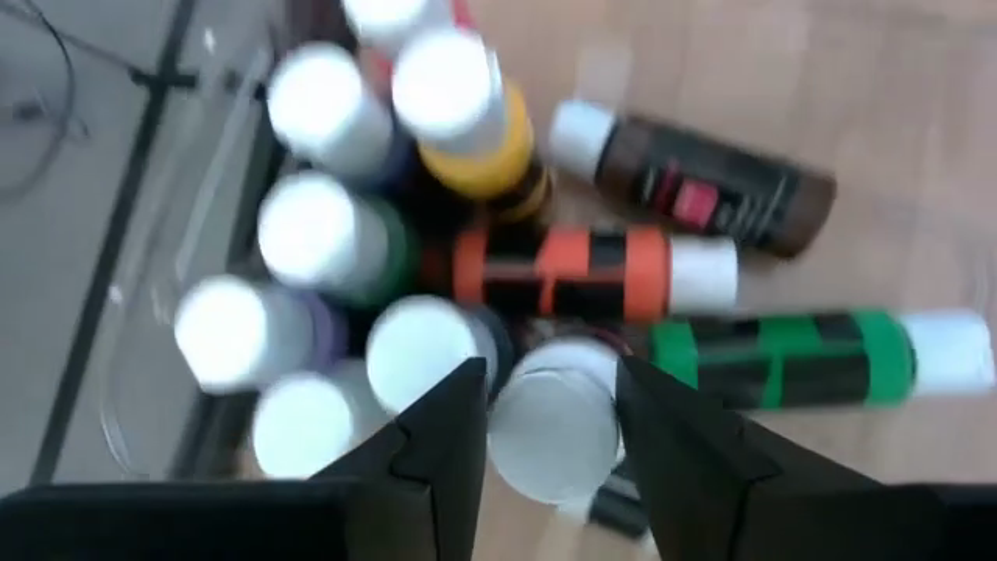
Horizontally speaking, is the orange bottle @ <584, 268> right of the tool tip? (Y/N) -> Y
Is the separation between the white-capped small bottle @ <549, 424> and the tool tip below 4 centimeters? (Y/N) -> Y
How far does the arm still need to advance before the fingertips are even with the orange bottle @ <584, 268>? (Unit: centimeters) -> about 5 centimeters
